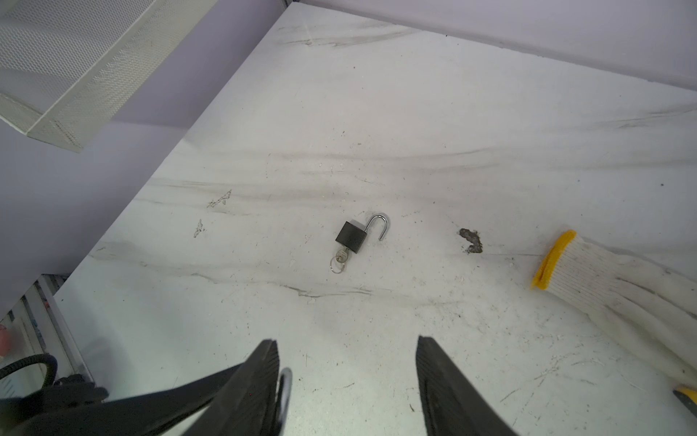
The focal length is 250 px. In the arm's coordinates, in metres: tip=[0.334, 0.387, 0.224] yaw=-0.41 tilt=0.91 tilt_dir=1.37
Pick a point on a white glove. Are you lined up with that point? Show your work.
White glove: pixel (618, 291)
Spot straight below the gripper: (389, 334)
Error right in the image ≈ 0.216 m
Error up in the image ≈ 0.034 m
Image right, in the arm's axes = (cos(yaw), sin(yaw)) = (cos(-0.41), sin(-0.41)) = (0.917, -0.399)
Image up, in the arm's axes = (-sin(yaw), cos(yaw)) = (0.399, 0.917)
Move = error right × image right + error up × image up = 0.216 × (0.917, -0.399) + 0.034 × (0.399, 0.917) = (0.212, -0.055) m
Target = tip + move = (0.334, 0.387) + (0.212, -0.055) = (0.546, 0.332) m
Length of the move = √(0.212² + (-0.055)²) = 0.219 m
Lined up (within 0.02 m)? 0.219 ≥ 0.02, so no
